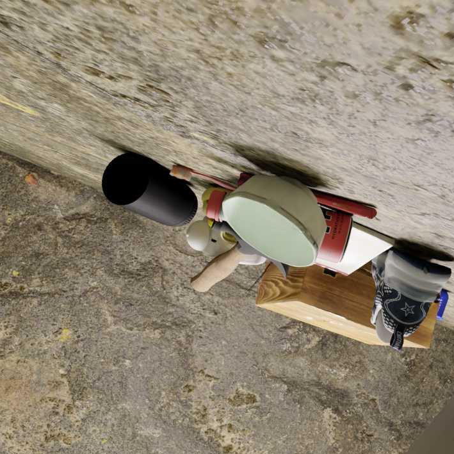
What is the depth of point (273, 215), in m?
0.606
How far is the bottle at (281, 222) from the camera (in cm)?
72.5
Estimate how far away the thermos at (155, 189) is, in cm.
101.3
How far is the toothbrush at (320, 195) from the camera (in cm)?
66.8
